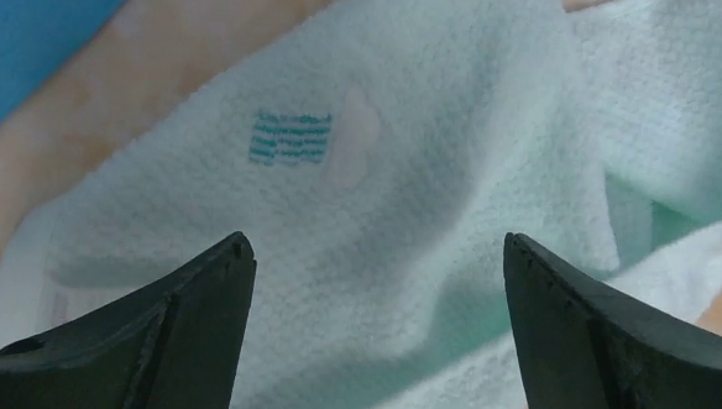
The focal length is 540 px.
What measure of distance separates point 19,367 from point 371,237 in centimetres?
10.5

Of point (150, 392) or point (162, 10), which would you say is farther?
point (162, 10)

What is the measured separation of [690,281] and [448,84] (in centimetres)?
11.5

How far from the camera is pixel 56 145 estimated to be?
145mm

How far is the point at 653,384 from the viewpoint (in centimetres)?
6.9

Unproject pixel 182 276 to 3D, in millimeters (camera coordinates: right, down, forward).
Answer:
(-37, 15, 112)

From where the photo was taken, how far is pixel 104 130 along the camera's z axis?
0.15m

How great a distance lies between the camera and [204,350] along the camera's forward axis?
109 mm

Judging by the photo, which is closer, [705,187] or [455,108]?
[455,108]

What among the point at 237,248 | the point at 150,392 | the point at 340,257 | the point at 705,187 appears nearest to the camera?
the point at 150,392

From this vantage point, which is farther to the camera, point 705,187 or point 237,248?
point 705,187

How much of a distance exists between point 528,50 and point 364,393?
0.363 feet

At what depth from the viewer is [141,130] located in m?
0.15

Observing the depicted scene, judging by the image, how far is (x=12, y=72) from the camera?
0.14 m

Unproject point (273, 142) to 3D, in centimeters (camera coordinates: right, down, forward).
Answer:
(-2.4, -1.7, 14.7)

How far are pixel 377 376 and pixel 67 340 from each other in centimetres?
10.0

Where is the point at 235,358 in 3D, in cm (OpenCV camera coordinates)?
(-3.1, 3.8, 13.3)

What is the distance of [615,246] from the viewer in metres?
0.17

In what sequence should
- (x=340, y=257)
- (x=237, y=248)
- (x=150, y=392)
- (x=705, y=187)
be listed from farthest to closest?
(x=705, y=187) > (x=340, y=257) > (x=237, y=248) > (x=150, y=392)

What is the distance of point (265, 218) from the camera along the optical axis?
0.15 metres

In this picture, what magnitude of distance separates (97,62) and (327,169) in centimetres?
6.9

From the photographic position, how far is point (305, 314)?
0.16m

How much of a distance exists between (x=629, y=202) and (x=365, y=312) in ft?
0.33
